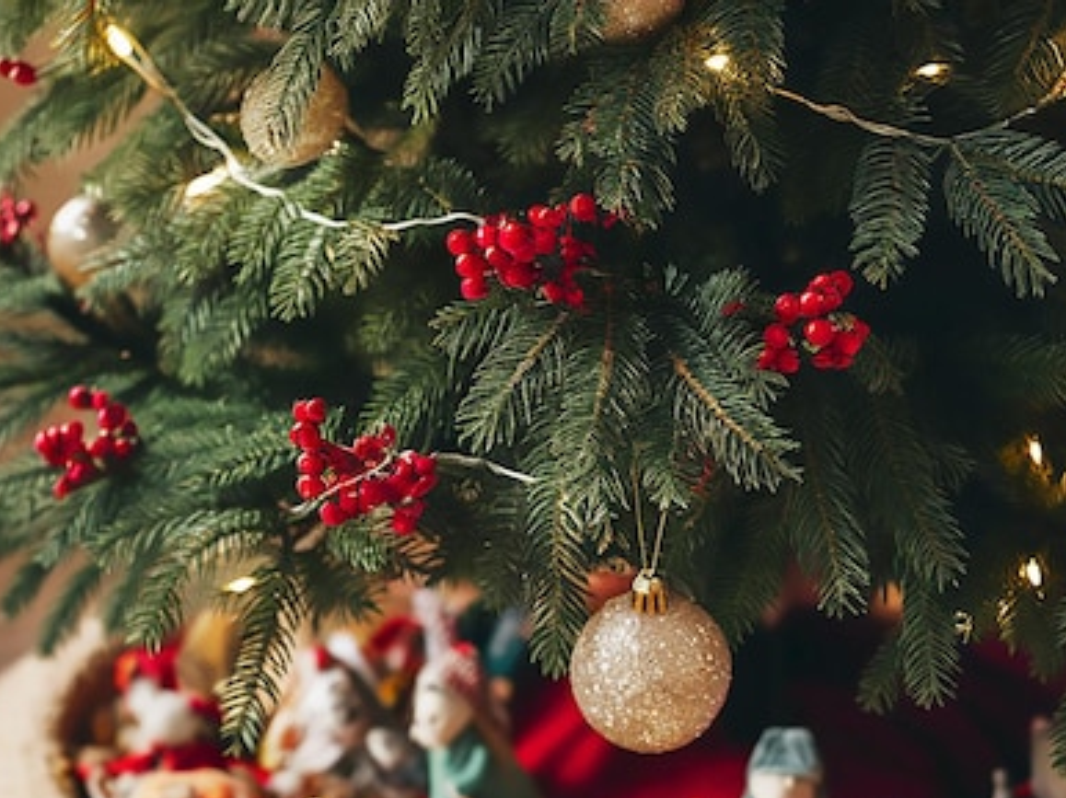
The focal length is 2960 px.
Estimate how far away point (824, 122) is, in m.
1.197
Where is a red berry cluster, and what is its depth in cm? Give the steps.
Pixel: (528, 252)
Edge pixels: (454, 266), (611, 225)
Apparent span = √((611 - 454)² + (266 - 225)²) = 162 px
True span ≈ 6.3 cm
Depth = focal length × true span / apparent span = 2960 × 6.3 / 162 = 115.1 cm
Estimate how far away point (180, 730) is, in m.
1.527
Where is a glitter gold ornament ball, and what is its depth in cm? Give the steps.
Pixel: (650, 669)
Edge pixels: (647, 752), (650, 578)
Apparent span = √((650 - 647)² + (752 - 578)²) = 174 px
True span ≈ 6.9 cm
Depth = focal length × true span / apparent span = 2960 × 6.9 / 174 = 117.4 cm
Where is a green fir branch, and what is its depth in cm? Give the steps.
Pixel: (998, 219)
Edge pixels: (951, 144), (1045, 291)
Apparent span = √((1045 - 951)² + (291 - 144)²) = 174 px
True span ≈ 6.6 cm
Depth = focal length × true span / apparent span = 2960 × 6.6 / 174 = 112.3 cm
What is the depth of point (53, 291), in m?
1.379
